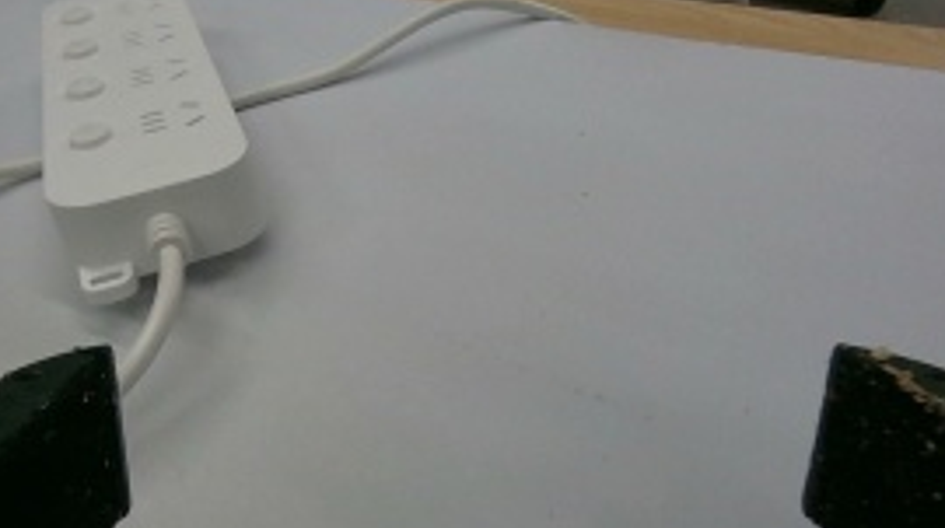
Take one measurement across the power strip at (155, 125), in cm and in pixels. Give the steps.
Actual size ≈ 6.9 cm
Endpoints: (42, 168), (229, 98)
Size in the image = √((229 − 42)² + (168 − 98)²) = 200 px
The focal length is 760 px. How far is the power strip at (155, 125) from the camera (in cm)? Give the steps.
Distance = focal length × actual size / size in the image = 760 × 6.9 / 200 = 26.2 cm
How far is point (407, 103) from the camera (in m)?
0.343
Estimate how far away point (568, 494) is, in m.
0.195
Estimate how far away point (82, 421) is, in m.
0.084
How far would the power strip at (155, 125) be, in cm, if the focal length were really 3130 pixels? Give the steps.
Distance = focal length × actual size / size in the image = 3130 × 6.9 / 200 = 108.0 cm
